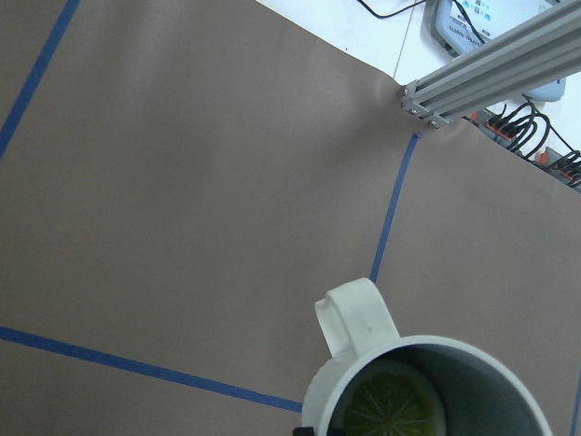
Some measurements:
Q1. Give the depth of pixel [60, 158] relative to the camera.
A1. Approximately 38.9 centimetres

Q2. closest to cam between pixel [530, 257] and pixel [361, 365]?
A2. Pixel [361, 365]

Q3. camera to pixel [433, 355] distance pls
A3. Approximately 20.1 centimetres

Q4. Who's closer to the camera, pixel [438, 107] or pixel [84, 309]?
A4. Pixel [84, 309]

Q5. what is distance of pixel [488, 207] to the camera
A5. Approximately 59.1 centimetres

